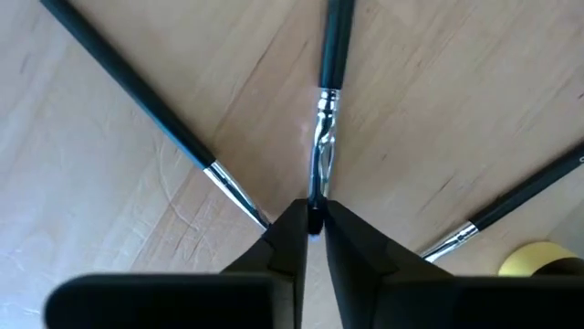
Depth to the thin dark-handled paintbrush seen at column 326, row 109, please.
roughly 9.7 cm

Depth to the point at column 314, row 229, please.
roughly 11.0 cm

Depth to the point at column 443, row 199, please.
roughly 11.5 cm

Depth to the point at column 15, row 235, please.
roughly 10.0 cm

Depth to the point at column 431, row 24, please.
roughly 9.3 cm

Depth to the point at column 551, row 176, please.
roughly 11.3 cm

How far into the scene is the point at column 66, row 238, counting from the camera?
roughly 10.3 cm

